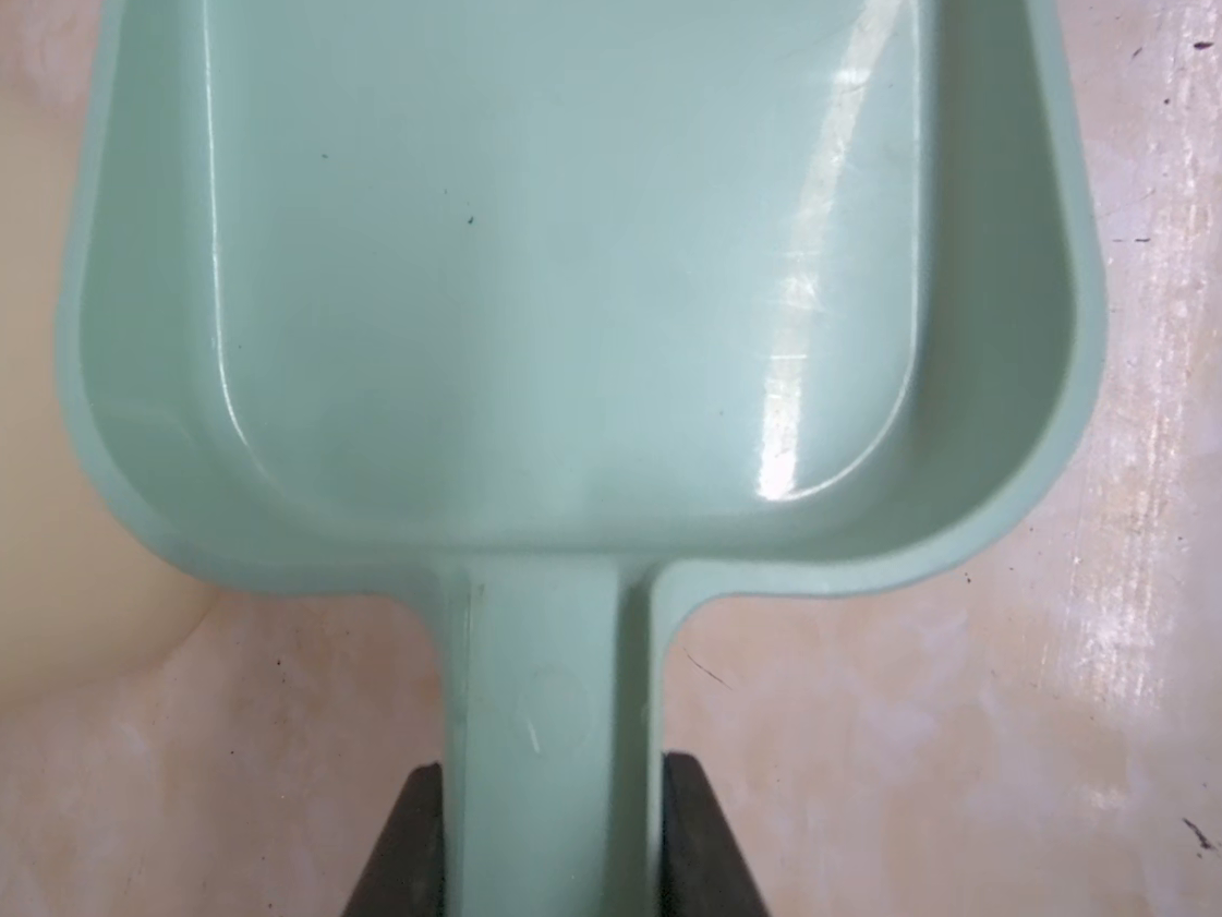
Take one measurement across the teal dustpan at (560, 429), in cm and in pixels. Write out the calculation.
True size ≈ 12.6 cm
Endpoints: (76, 443), (1086, 414)
Size in pixels = √((1086 − 76)² + (443 − 414)²) = 1010 px
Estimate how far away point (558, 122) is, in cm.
12.2
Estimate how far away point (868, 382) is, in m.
0.116
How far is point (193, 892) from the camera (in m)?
0.291
